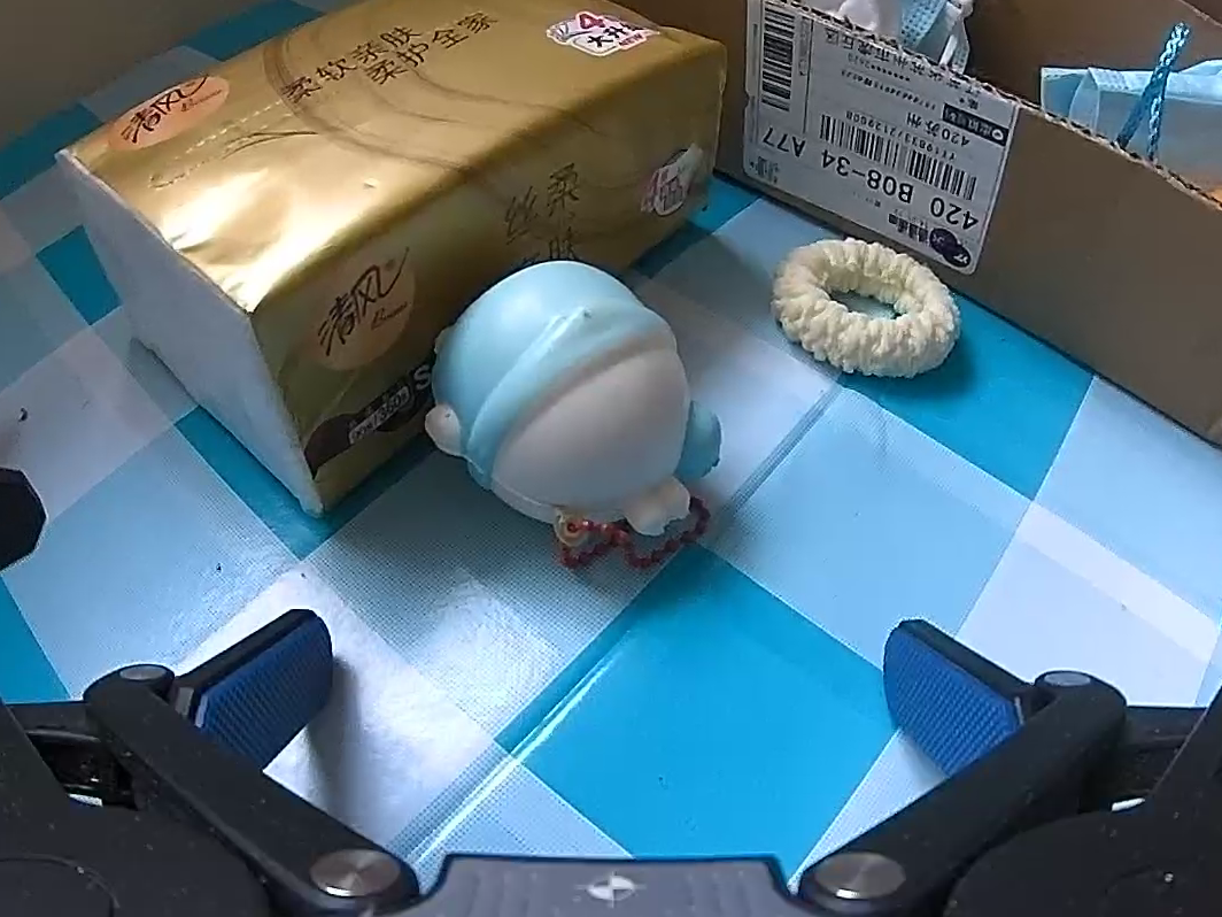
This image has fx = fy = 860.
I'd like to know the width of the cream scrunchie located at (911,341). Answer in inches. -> 1.8 inches.
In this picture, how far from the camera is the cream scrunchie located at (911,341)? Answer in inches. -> 7.5 inches.
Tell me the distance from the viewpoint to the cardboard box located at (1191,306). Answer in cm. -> 16.9 centimeters.
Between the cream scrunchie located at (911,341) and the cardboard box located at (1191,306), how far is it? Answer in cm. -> 7.3 centimeters.
